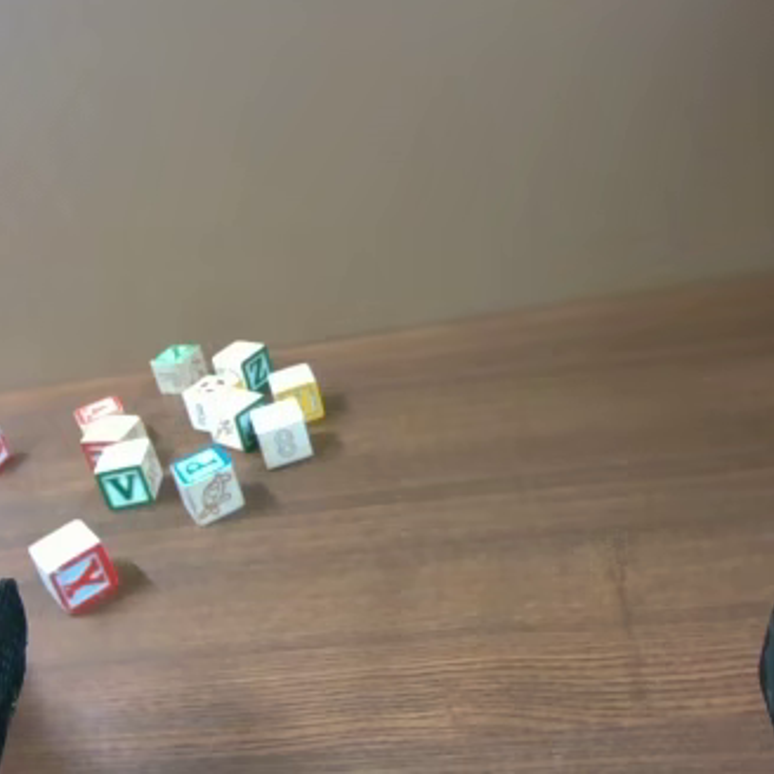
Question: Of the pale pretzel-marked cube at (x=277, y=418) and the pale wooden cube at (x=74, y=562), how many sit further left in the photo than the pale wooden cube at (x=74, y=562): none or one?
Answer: none

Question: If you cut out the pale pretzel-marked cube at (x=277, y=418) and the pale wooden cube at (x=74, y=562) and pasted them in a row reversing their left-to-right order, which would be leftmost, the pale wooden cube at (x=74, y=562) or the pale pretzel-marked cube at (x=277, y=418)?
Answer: the pale pretzel-marked cube

